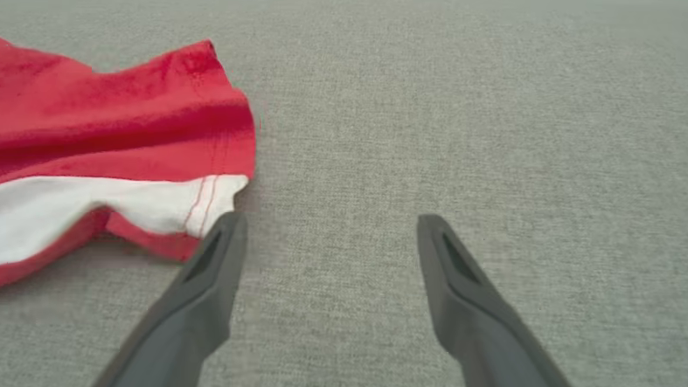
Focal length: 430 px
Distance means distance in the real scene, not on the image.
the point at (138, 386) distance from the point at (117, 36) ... 30.0 cm.
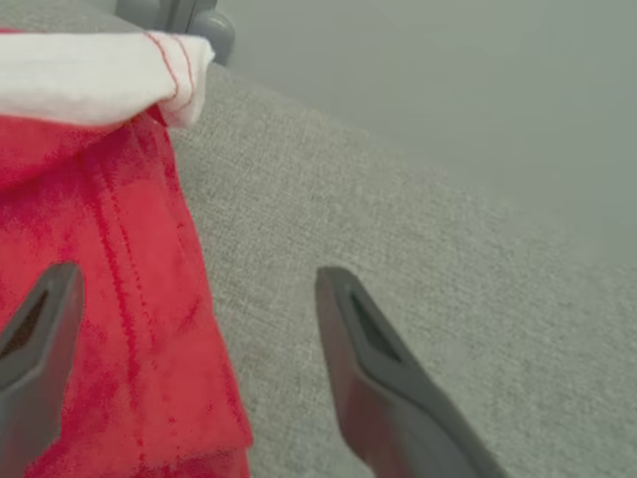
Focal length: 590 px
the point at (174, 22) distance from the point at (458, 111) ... 25.3 cm.
